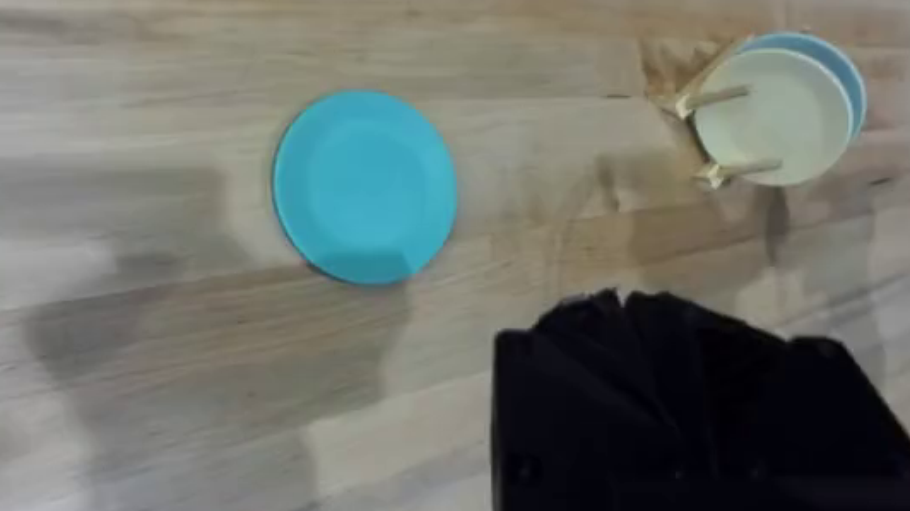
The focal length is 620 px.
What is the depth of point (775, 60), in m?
0.453
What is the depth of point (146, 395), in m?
0.313
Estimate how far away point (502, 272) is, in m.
0.429
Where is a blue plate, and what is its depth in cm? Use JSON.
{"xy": [840, 72], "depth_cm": 45.2}
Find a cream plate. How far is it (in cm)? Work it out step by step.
Pixel: (777, 108)
Endpoints: (773, 50), (773, 183)
Span in the image = 183 - 50 = 133 px
True span ≈ 10.8 cm
Distance = focal length * true span / span in the image = 620 * 10.8 / 133 = 50.3 cm
